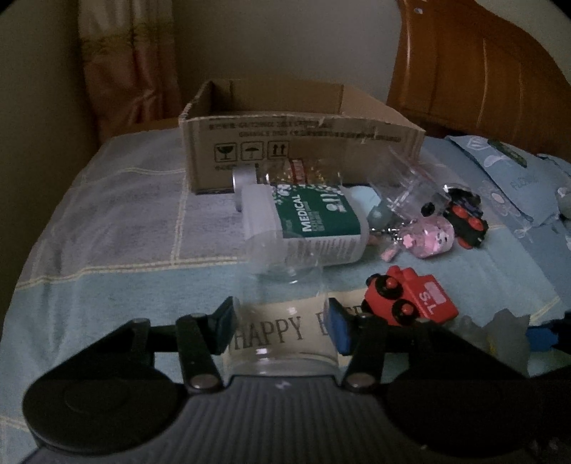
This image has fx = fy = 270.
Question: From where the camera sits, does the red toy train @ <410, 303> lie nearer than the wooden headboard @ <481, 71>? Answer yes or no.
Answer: yes

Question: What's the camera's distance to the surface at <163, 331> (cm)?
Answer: About 9.2 cm from the camera.

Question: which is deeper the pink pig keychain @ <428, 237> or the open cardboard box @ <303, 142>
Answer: The open cardboard box is more distant.

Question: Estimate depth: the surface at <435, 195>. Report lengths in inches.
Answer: It's about 8.3 in away.

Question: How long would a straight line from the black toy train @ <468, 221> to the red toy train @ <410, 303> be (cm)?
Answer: Best guess: 14.1 cm.

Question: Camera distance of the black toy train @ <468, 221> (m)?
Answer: It's roughly 0.216 m from the lens.

